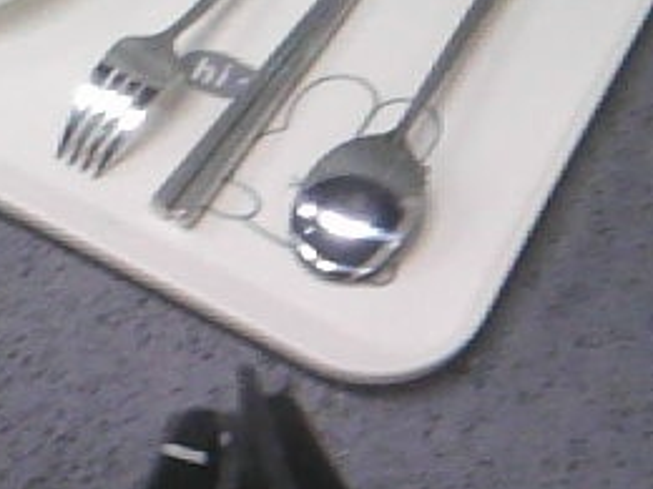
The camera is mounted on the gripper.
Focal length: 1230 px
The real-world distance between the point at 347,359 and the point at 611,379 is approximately 0.072 metres.
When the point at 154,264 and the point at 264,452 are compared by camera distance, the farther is the point at 154,264.
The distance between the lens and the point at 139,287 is 0.360 metres.
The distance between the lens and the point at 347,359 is 0.346 metres.
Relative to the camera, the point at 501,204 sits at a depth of 0.381 metres.
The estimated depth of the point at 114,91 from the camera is 0.382 metres.
